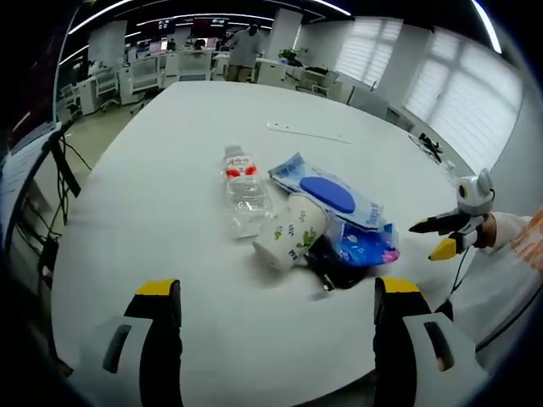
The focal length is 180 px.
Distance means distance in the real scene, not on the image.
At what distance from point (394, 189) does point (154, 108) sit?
0.829m

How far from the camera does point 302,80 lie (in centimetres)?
289.6

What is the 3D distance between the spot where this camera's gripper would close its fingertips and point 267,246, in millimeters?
67

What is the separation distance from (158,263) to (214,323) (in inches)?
4.17

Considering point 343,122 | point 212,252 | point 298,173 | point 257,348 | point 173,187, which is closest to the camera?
point 257,348

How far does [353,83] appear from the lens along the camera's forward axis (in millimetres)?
2928

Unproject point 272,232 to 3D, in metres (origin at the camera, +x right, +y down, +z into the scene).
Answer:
(-0.004, 0.033, 0.197)

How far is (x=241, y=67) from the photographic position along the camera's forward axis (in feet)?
7.038

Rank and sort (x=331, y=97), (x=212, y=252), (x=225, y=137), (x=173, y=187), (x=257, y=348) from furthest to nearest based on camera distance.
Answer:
(x=331, y=97), (x=225, y=137), (x=173, y=187), (x=212, y=252), (x=257, y=348)

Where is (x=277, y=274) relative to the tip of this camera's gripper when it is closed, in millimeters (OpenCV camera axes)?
(4, 44, 99)

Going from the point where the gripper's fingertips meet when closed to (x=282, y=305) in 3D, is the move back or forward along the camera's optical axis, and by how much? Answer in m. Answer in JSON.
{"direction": "forward", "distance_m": 0.072}

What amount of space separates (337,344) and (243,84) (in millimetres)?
1065

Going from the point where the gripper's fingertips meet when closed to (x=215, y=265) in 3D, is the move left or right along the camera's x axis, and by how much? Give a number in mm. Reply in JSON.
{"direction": "left", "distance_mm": 77}

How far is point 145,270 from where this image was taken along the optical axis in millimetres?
176

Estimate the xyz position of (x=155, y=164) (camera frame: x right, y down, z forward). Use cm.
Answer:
(-24.5, -7.8, 29.8)

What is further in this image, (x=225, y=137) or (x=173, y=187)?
(x=225, y=137)

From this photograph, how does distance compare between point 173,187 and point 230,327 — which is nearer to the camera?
point 230,327

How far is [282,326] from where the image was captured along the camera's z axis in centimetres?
17.8

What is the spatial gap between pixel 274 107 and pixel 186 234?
0.579 metres

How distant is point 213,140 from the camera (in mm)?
388

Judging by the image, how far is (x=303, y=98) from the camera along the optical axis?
2.675 feet

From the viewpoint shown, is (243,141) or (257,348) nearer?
(257,348)

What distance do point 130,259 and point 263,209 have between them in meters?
0.208

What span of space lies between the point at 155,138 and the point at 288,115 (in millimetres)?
442

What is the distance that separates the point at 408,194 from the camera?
1.486ft

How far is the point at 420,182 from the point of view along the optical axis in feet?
1.814

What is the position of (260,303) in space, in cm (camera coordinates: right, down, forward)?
(-2.0, 12.2, 19.3)
